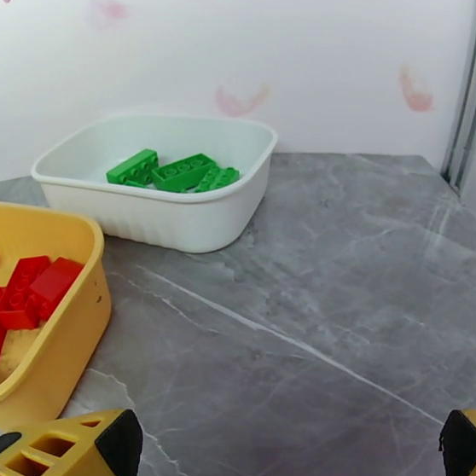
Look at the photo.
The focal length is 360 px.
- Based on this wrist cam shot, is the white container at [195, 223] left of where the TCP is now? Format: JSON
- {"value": true}
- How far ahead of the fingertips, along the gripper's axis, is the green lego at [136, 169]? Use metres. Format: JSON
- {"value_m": 0.290}
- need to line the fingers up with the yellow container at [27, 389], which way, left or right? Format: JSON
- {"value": "left"}
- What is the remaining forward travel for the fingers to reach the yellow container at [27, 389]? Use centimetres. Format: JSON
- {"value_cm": 3.0}
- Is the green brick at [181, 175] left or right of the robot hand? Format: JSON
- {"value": "left"}
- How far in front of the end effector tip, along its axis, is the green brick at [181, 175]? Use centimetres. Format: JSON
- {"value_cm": 28.9}
